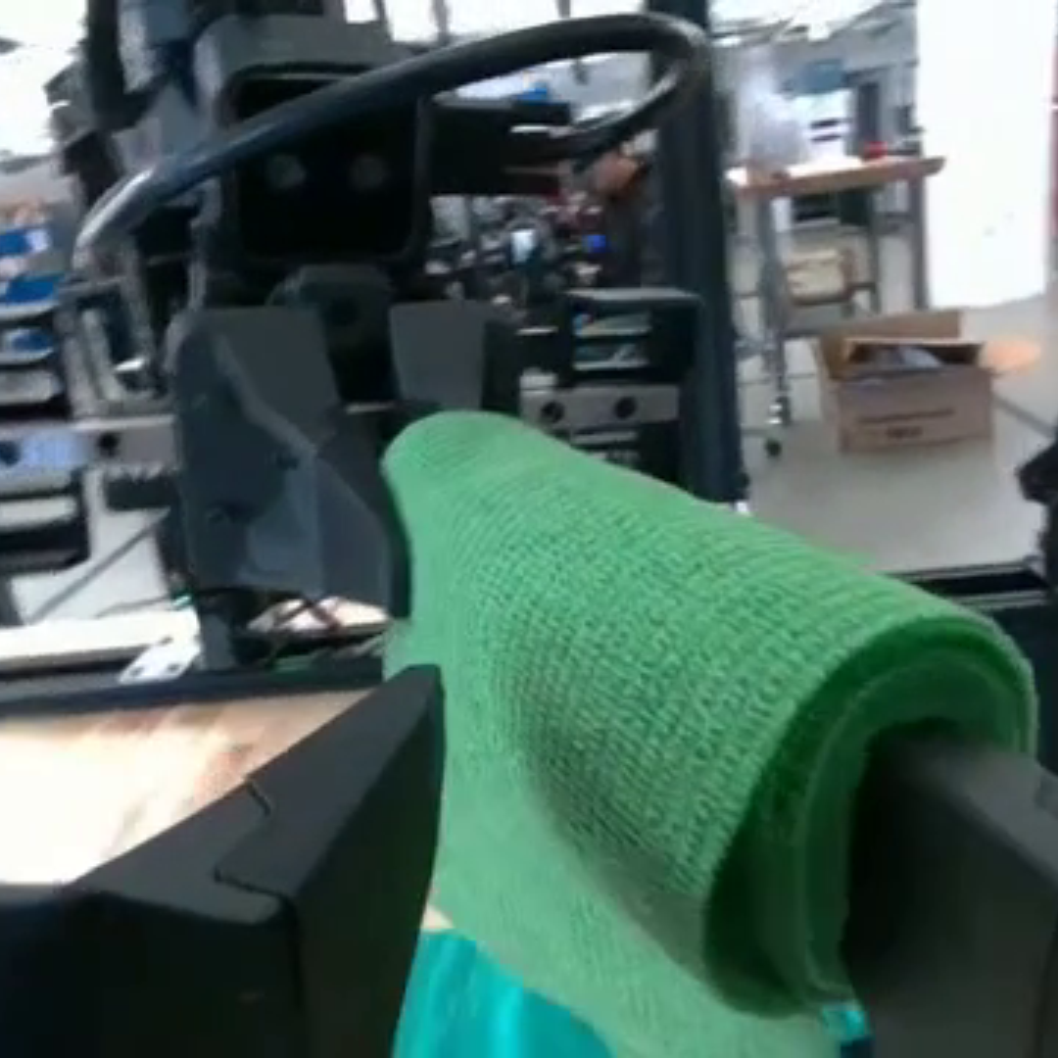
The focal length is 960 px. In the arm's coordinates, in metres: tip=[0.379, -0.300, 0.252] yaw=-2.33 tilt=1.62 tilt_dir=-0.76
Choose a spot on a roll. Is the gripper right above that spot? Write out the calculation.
Roll: at (671, 677)
Going straight down, the gripper lands at: (617, 702)
Gap right in the picture ≈ 0.005 m
Gap up in the picture ≈ -0.015 m (as if seen from straight overhead; perspective puts the point's pixel above the landing spot)
Picture right, in the arm's axes = (cos(yaw), sin(yaw)) = (cos(-2.33), sin(-2.33)) = (-0.688, -0.725)
Picture up, in the arm's axes = (-sin(yaw), cos(yaw)) = (0.725, -0.688)
Move = gap right × picture right + gap up × picture up = 0.005 × (-0.688, -0.725) + (-0.015) × (0.725, -0.688) = (-0.014, 0.007) m
New position = tip + move = (0.379, -0.300) + (-0.014, 0.007) = (0.365, -0.293) m
Distance to move = √((-0.014)² + 0.007²) = 0.016 m
Lined up (within 0.02 m)? 0.016 < 0.02, so yes
